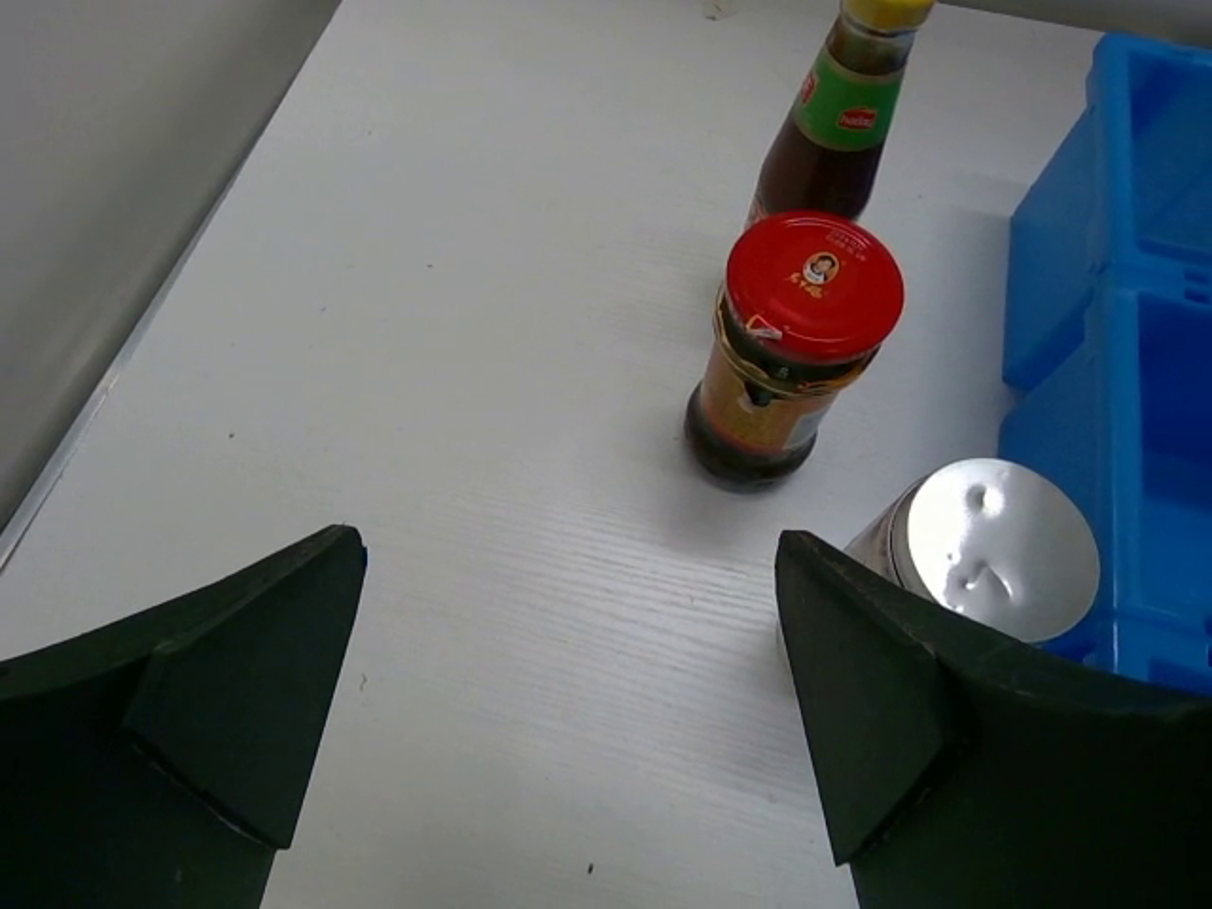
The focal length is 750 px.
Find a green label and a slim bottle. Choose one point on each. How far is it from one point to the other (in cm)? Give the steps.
Green label: pixel (843, 108), depth ~ 29.4 cm
Slim bottle: pixel (822, 160), depth ~ 31.5 cm
Gap across the image ~ 1.3 cm
Depth gap = 31.5 - 29.4 = 2.1 cm
Total distance = sqrt(gap across the image**2 + depth gap**2) = sqrt(1.3**2 + 2.1**2) = 2.5 cm
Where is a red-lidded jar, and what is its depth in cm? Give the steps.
Pixel: (809, 303)
Edges: (717, 305), (842, 388)
Size in pixels = sqrt((842 - 717)**2 + (388 - 305)**2) = 150 px
Actual size ~ 5.7 cm
Distance from the camera = focal length * actual size / size in pixels = 750 * 5.7 / 150 = 28.5 cm
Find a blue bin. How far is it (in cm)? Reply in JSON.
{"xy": [1118, 213], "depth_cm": 31.8}
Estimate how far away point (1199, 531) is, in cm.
37.2
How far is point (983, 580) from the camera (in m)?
0.212
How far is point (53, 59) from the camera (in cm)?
37.3
